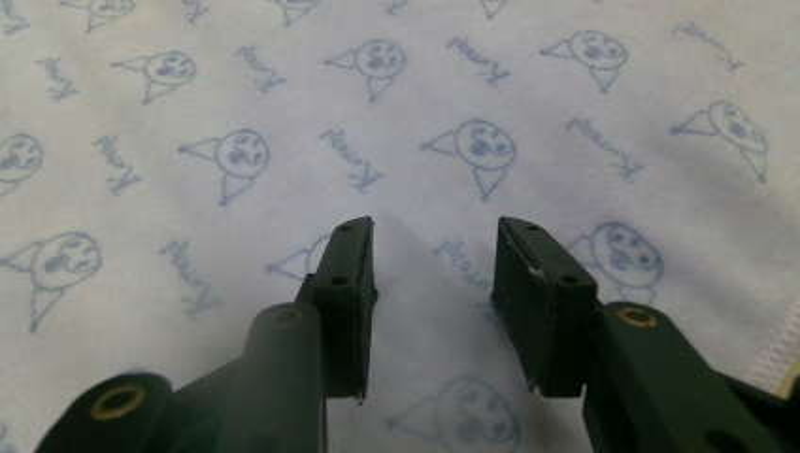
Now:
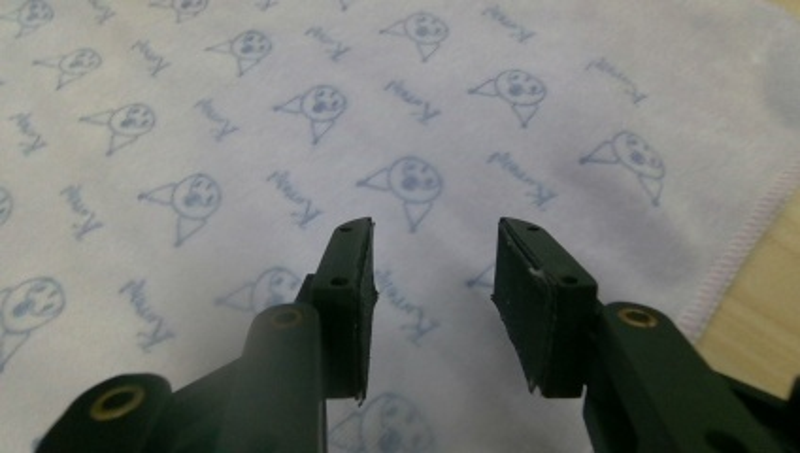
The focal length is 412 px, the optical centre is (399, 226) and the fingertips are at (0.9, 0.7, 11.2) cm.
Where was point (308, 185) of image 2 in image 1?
[366, 146]
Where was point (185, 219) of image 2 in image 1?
[231, 177]
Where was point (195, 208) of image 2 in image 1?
[242, 166]
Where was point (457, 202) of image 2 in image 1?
[533, 171]
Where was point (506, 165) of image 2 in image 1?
[587, 132]
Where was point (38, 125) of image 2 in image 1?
[68, 70]
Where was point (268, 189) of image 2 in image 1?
[322, 148]
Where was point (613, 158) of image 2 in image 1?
[711, 129]
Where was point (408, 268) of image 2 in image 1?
[481, 240]
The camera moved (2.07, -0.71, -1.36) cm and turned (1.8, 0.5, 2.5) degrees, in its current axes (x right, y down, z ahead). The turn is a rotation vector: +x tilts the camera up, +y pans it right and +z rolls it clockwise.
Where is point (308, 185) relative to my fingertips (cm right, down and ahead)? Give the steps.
Match in image 1: (366, 146)
Lens distortion: small
Without the rotation = (366, 146) rotated by (-1.8, -0.5, -2.5) degrees = (359, 161)
Shift in x = 359 - 308 = 51 px
Pixels from centre = 359 - 399 = -40 px
Depth = (focal length · move right - pixels from centre · move ahead) / shift = (412 · 2.07 - (-40) · (-1.36)) / 51 = (852.84 - 54.4) / 51 = 798.44 / 51 = 15.7 cm
Right of the camera = (x - centre x) · depth / focal length = (308 - 399) · 15.7 / 412 = -3.5 cm
Down from the camera = (y - centre y) · depth / focal length = (185 - 226) · 15.7 / 412 = -1.6 cm
Offset = (right, down, depth) - fingertips = (-3.5, -1.6, 15.7) - (0.9, 0.7, 11.2) = (-4.4, -2.3, 4.5) cm
Would closing now pinch that exact spot? no
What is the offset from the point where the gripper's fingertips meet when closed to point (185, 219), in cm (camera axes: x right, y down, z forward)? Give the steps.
Match in image 1: (231, 177)
Lens distortion: small
Without the rotation = (231, 177) rotated by (-1.8, -0.5, -2.5) degrees = (226, 197)
Shift in x = 226 - 185 = 41 px
Pixels from centre = 226 - 399 = -173 px
Depth = (focal length · move right - pixels from centre · move ahead) / shift = (412 · 2.07 - (-173) · (-1.36)) / 41 = (852.84 - 235.28) / 41 = 617.56 / 41 = 15.1 cm
Right of the camera = (x - centre x) · depth / focal length = (185 - 399) · 15.1 / 412 = -7.8 cm
Down from the camera = (y - centre y) · depth / focal length = (219 - 226) · 15.1 / 412 = -0.3 cm
Offset = (right, down, depth) - fingertips = (-7.8, -0.3, 15.1) - (0.9, 0.7, 11.2) = (-8.7, -1.0, 3.9) cm
Would closing now pinch that exact spot? no
